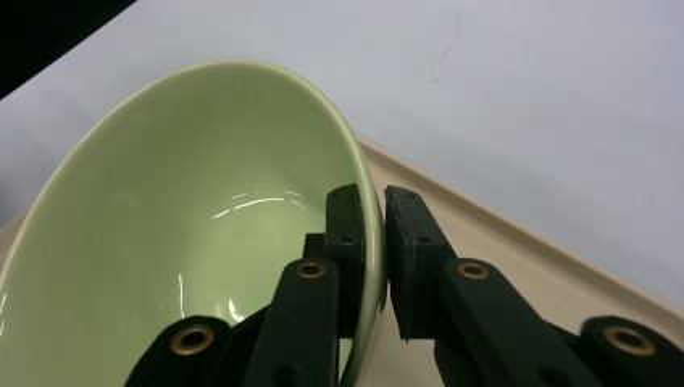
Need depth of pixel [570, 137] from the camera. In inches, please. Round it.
8

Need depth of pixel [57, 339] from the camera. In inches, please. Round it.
4

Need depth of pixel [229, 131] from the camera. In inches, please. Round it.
5

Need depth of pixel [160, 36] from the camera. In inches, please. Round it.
14

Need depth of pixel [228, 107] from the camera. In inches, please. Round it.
4

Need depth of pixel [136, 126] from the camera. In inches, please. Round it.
4

